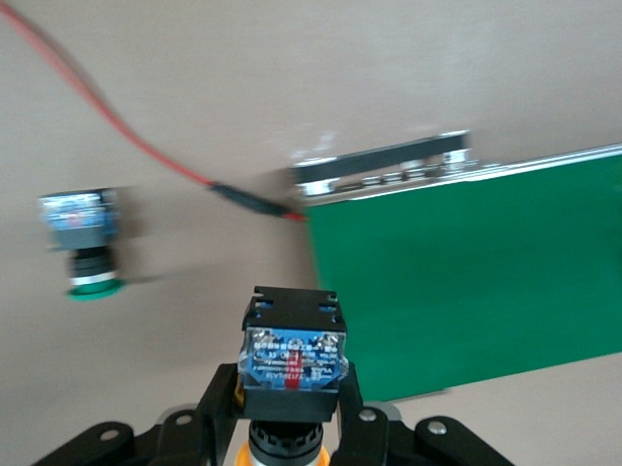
need distance the spot at (x=166, y=229) to the spot at (x=509, y=436)
Options: 83.0 centimetres | 38.2 centimetres
38.2 centimetres
Checking: how far is the spot at (x=509, y=436) from my camera right now?
Options: 21.0 centimetres | 11.4 centimetres | 38.7 centimetres
38.7 centimetres
Find the distance between the spot at (x=166, y=229) and the camera.
Options: 194.9 centimetres | 30.4 centimetres | 56.5 centimetres | 104.9 centimetres
30.4 centimetres
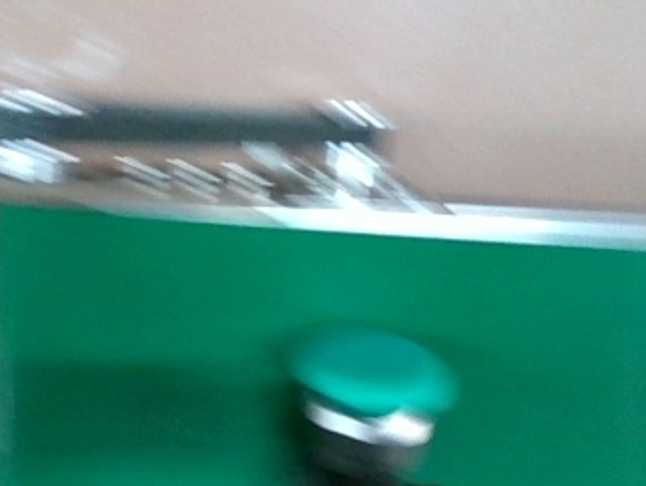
need distance the spot at (x=155, y=125) to the spot at (x=145, y=376)
Options: 14.6 centimetres | 10.1 centimetres | 4.9 centimetres | 7.0 centimetres
7.0 centimetres
Checking: how far is the spot at (x=364, y=300) from my camera right now?
Options: 14.3 centimetres | 22.4 centimetres | 35.1 centimetres
22.4 centimetres
Find the distance between the spot at (x=510, y=322) and the camera.
Options: 45.1 centimetres | 23.6 centimetres
23.6 centimetres
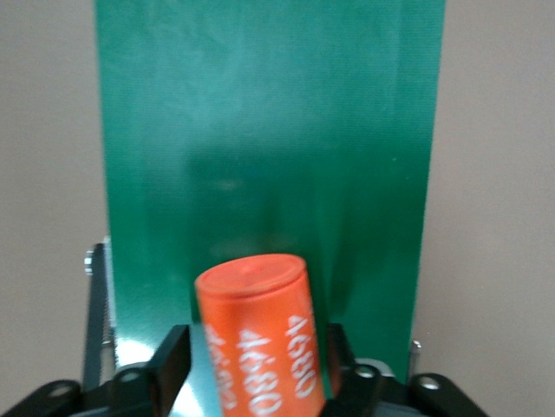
need distance the spot at (x=172, y=55) to the spot at (x=527, y=150)
Options: 6.7 centimetres | 12.4 centimetres | 23.2 centimetres
23.2 centimetres
Checking: how far is the spot at (x=143, y=215) from my camera right now?
Options: 10.0 centimetres | 15.4 centimetres
15.4 centimetres
Find the distance between the spot at (x=527, y=150) and the camera.
Options: 38.9 centimetres | 7.7 centimetres | 22.7 centimetres | 13.2 centimetres
22.7 centimetres
